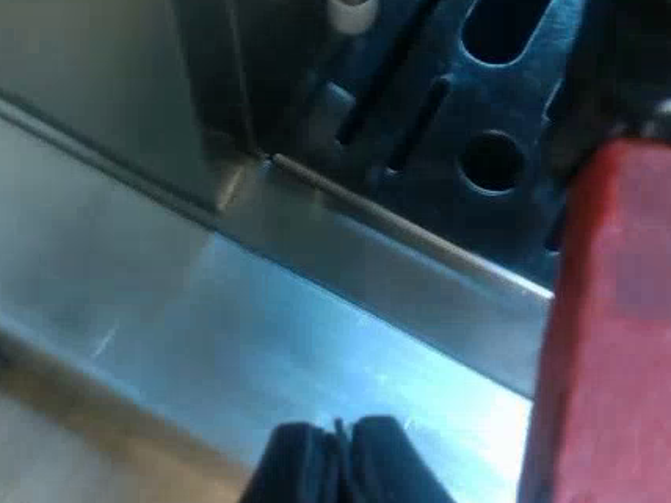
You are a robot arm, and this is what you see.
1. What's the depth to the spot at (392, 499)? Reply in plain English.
Looking through the camera, the spot at (392, 499) is about 9.2 cm away.
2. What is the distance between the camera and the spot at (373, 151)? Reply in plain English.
From the look of it, the spot at (373, 151) is 26.1 cm from the camera.
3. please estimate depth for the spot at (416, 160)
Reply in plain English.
Relative to the camera, the spot at (416, 160) sits at a depth of 26.1 cm.
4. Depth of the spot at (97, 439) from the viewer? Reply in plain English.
The range from the camera to the spot at (97, 439) is 28.2 cm.
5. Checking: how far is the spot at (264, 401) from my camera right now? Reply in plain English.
Measured from the camera, the spot at (264, 401) is 24.2 cm away.
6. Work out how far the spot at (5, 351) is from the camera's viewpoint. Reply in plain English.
The z-distance from the camera to the spot at (5, 351) is 27.4 cm.
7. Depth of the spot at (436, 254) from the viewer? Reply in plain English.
The spot at (436, 254) has a depth from the camera of 25.3 cm.
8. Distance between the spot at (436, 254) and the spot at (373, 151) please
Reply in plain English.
distance from the spot at (436, 254) to the spot at (373, 151) is roughly 3.4 cm
